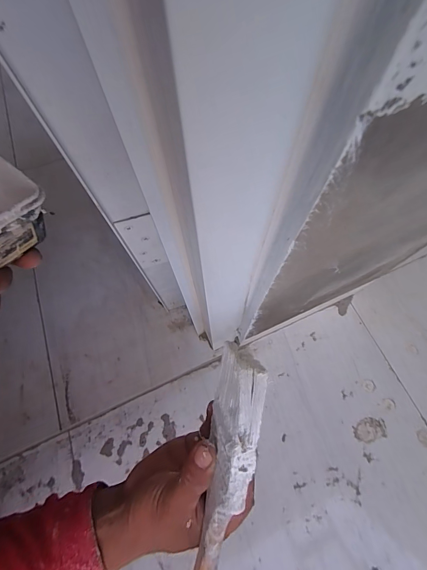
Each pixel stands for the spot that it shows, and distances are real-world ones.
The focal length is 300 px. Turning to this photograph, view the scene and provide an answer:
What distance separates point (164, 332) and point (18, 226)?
322 millimetres

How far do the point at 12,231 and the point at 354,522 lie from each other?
1.796ft

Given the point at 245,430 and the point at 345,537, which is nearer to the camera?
the point at 245,430

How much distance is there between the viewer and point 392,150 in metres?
0.081

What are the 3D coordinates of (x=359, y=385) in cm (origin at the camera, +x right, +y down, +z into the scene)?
(23.7, 14.9, 51.3)

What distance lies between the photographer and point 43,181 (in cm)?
60.8

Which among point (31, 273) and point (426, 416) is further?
point (31, 273)

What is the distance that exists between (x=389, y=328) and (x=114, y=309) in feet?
1.562

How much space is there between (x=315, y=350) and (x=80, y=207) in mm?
513

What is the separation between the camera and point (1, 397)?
505 mm

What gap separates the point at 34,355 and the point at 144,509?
0.345m

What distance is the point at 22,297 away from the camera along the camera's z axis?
55.1 cm

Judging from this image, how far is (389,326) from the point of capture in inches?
21.16

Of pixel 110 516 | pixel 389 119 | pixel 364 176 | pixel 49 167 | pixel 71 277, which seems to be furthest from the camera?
pixel 49 167

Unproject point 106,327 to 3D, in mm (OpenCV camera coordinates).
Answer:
(-173, 57, 523)

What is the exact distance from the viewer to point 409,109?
0.063 meters

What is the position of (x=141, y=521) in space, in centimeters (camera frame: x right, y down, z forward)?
(-5.4, 17.2, 27.1)

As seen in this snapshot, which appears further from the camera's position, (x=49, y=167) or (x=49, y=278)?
(x=49, y=167)

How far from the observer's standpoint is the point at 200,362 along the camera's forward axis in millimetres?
503

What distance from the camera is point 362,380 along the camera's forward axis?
51.5cm

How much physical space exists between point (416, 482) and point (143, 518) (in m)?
0.418

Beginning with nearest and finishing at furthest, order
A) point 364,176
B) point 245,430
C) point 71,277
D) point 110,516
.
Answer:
point 364,176, point 245,430, point 110,516, point 71,277

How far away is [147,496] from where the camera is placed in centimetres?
27.5
